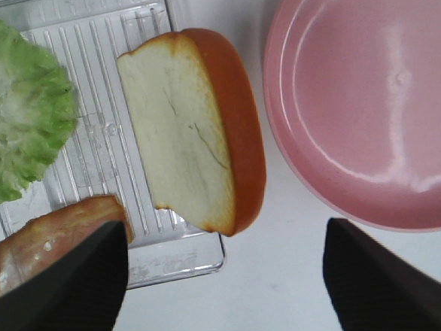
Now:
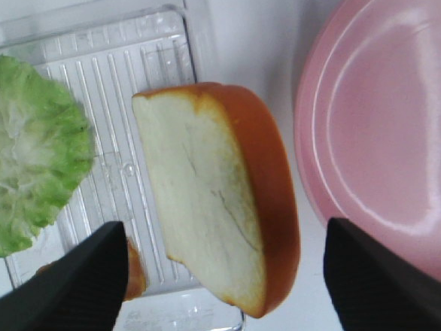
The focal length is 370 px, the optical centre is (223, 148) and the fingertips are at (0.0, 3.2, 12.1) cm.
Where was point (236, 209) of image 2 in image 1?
[209, 135]
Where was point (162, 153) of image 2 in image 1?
[146, 106]
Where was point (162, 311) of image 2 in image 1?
[149, 258]
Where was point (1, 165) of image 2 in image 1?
out of view
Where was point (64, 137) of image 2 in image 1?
[49, 98]
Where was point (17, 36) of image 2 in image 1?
out of view
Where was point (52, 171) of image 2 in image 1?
[38, 130]
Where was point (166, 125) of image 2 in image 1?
[148, 75]
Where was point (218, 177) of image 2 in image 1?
[193, 110]
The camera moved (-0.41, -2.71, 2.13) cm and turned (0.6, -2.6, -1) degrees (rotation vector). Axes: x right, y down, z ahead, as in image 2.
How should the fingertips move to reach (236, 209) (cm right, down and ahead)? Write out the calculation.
Match in image 1: (209, 135)
Lens distortion: small
Corrected for the turn = (209, 135) rotated by (-0.6, 2.6, 1) degrees = (226, 139)
Parallax in y = 139 - 209 = -70 px
Pixels from centre = 139 - 148 = -9 px
Depth = (focal length · move down - pixels from centre · move ahead) / parallax = (370 · (-2.71) - (-9) · 2.13) / (-70) = (-1002.7 - (-19.17)) / (-70) = -983.53 / (-70) = 14.1 cm
Right of the camera = (x - centre x) · depth / focal length = (236 - 223) · 14.1 / 370 = 0.5 cm
Down from the camera = (y - centre y) · depth / focal length = (209 - 148) · 14.1 / 370 = 2.3 cm
Offset = (right, down, depth) - fingertips = (0.5, 2.3, 14.1) - (0.0, 3.2, 12.1) = (0.5, -0.9, 2.0) cm
Between the fingers? no
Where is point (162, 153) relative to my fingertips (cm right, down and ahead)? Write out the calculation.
Match in image 1: (146, 106)
Lens distortion: small
Corrected for the turn = (146, 106) rotated by (-0.6, 2.6, 1) degrees = (164, 109)
Parallax in y = 109 - 153 = -44 px
Pixels from centre = 109 - 148 = -39 px
Depth = (focal length · move down - pixels from centre · move ahead) / parallax = (370 · (-2.71) - (-39) · 2.13) / (-44) = (-1002.7 - (-83.07)) / (-44) = -919.63 / (-44) = 20.9 cm
Right of the camera = (x - centre x) · depth / focal length = (162 - 223) · 20.9 / 370 = -3.4 cm
Down from the camera = (y - centre y) · depth / focal length = (153 - 148) · 20.9 / 370 = 0.3 cm
Offset = (right, down, depth) - fingertips = (-3.4, 0.3, 20.9) - (0.0, 3.2, 12.1) = (-3.4, -2.9, 8.8) cm
Between the fingers? no
